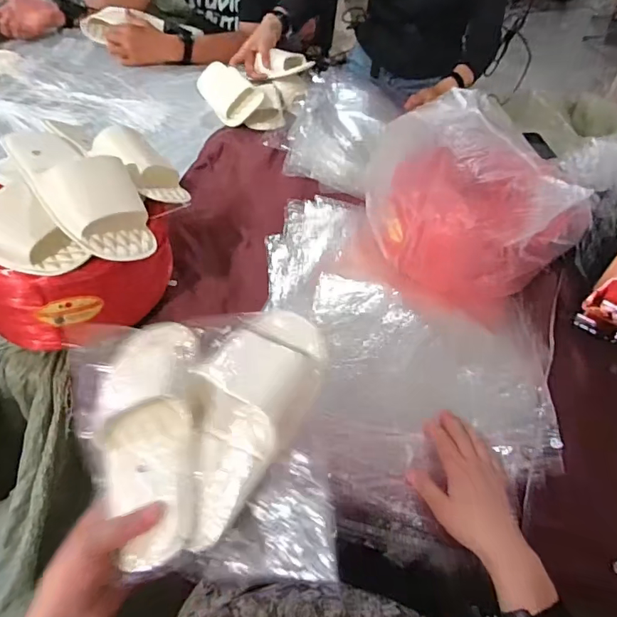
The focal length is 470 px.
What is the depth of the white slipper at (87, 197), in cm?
55.7
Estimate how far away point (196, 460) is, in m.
0.393
